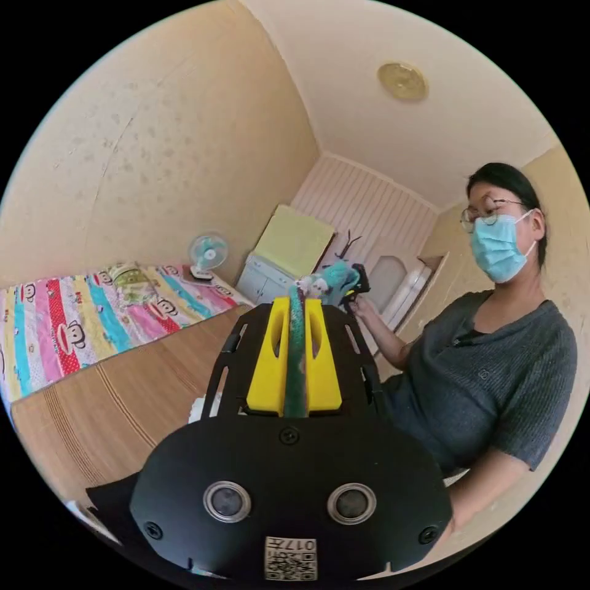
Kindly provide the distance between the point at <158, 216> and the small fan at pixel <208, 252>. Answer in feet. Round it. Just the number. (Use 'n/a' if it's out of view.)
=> 2
